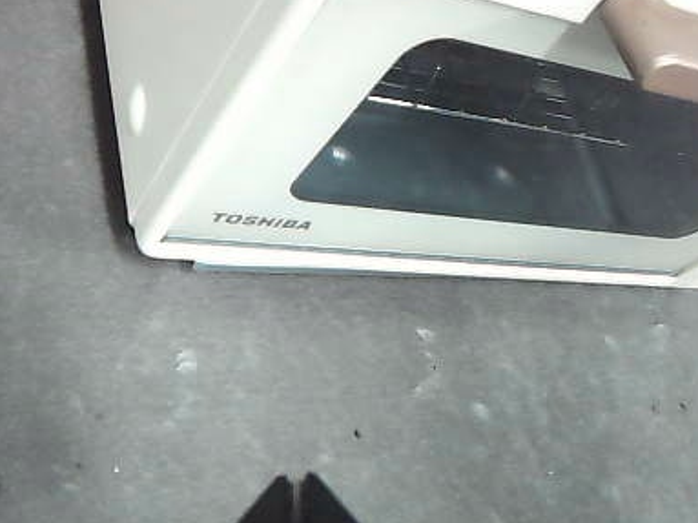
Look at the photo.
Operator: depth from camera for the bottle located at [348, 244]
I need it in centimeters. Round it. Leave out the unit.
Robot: not found
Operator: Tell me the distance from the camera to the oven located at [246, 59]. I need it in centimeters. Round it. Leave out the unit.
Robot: 23
